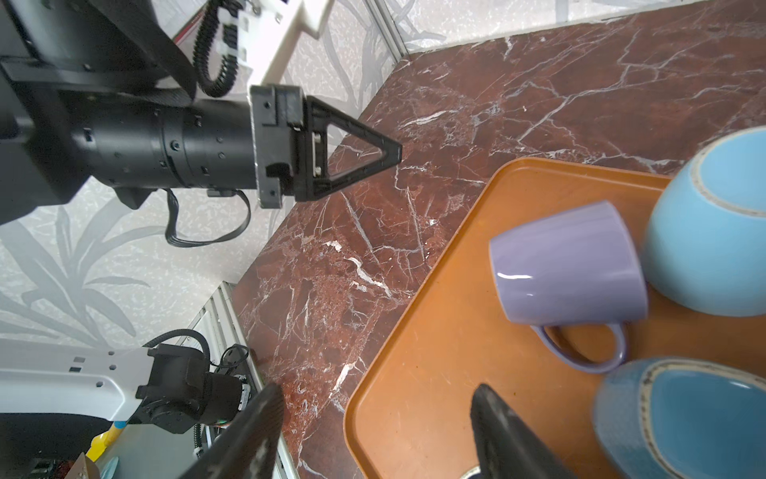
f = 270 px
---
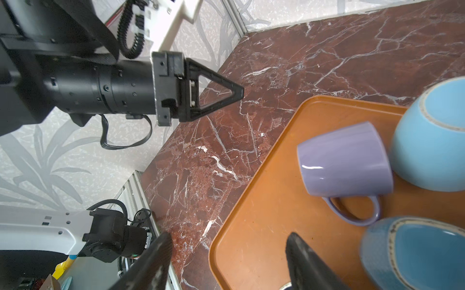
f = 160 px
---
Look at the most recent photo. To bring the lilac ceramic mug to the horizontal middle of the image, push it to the left.
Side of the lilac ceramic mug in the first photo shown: right.
